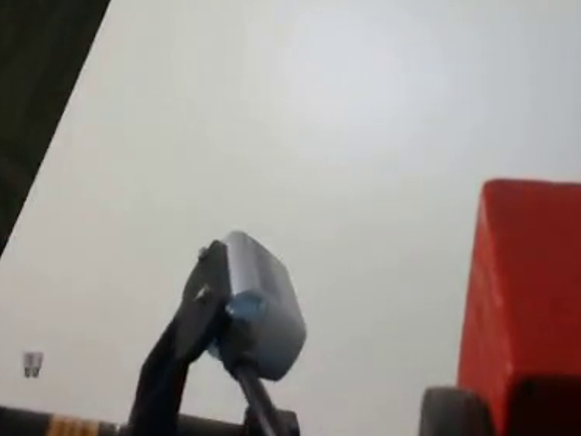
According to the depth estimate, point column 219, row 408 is 0.607 m from the camera.
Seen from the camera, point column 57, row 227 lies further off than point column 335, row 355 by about 0.184 m.
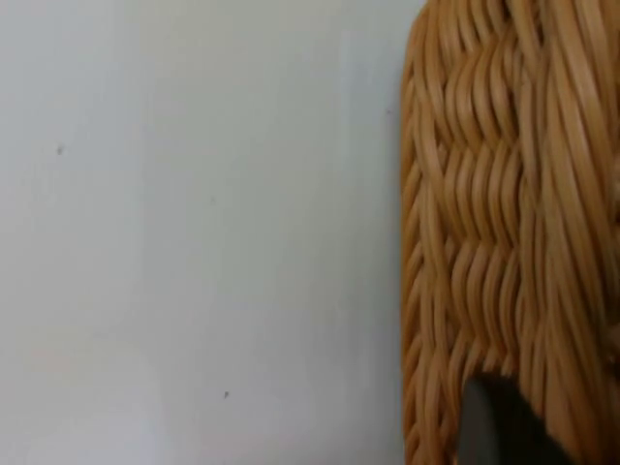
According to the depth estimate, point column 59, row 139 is 0.130 m from the camera.
